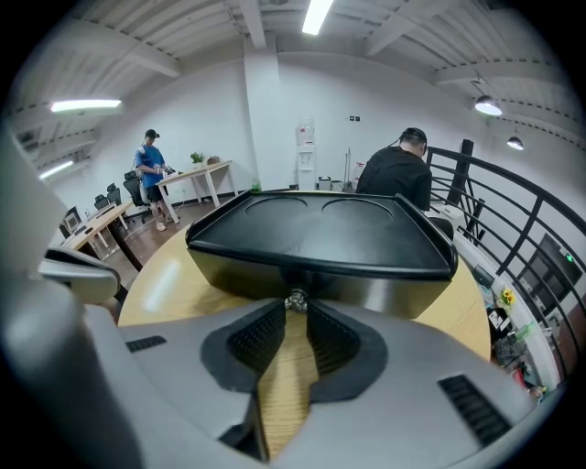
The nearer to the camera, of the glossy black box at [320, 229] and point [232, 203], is the glossy black box at [320, 229].
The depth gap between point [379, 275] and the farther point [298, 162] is two hundred sixteen centimetres.
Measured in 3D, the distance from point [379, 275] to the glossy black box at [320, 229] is six centimetres.
